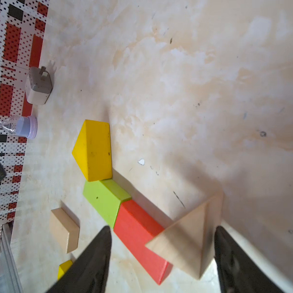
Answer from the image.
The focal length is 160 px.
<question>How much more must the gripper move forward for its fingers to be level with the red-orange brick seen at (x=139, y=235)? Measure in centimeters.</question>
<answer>2.6 cm</answer>
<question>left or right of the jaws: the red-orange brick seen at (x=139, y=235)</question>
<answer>left</answer>
